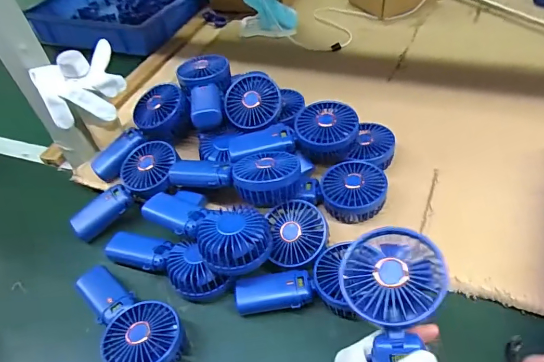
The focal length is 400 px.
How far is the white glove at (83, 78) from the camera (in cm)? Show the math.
Edges: (47, 110), (123, 77)
True size ≈ 11.7 cm
Size in the image = √((123 - 47)² + (110 - 77)²) = 83 px
Distance = focal length · true size / size in the image = 400 · 11.7 / 83 = 56.4 cm
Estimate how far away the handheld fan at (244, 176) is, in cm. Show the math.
Edges: (171, 183), (301, 170)
True size ≈ 17.7 cm
Size in the image = √((301 - 171)² + (183 - 170)²) = 131 px
Distance = focal length · true size / size in the image = 400 · 17.7 / 131 = 54.0 cm
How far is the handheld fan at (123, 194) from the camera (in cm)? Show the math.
Edges: (172, 146), (79, 239)
True size ≈ 19.3 cm
Size in the image = √((172 - 79)² + (239 - 146)²) = 132 px
Distance = focal length · true size / size in the image = 400 · 19.3 / 132 = 58.5 cm
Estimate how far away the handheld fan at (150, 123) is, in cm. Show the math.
Edges: (90, 166), (188, 101)
True size ≈ 18.3 cm
Size in the image = √((188 - 90)² + (166 - 101)²) = 118 px
Distance = focal length · true size / size in the image = 400 · 18.3 / 118 = 62.0 cm
